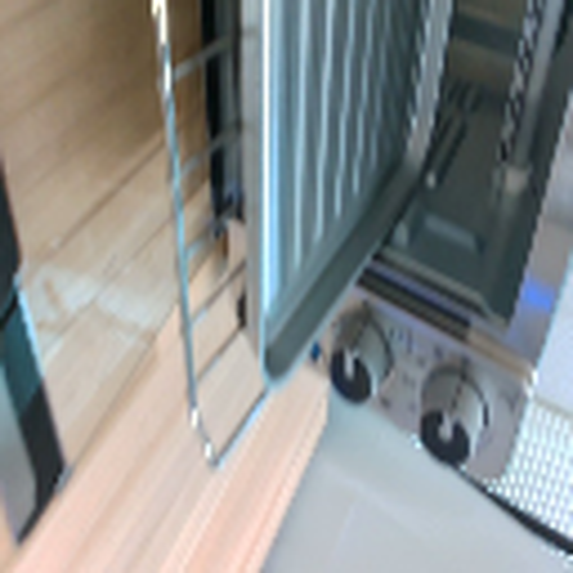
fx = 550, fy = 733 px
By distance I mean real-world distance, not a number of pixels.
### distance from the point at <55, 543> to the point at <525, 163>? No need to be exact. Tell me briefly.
About 333mm.

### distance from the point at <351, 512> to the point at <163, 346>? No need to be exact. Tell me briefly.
About 420mm.

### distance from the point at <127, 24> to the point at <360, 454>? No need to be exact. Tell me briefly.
About 590mm.

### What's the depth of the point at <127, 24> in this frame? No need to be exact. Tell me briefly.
266mm or so.

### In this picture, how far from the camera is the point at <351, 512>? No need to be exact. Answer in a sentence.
I'd say 706mm.

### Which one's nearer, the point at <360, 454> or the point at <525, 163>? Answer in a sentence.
The point at <525, 163> is nearer.

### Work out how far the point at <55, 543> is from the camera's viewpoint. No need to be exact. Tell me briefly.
Close to 322mm.

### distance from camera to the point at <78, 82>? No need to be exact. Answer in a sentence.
The depth is 248mm.

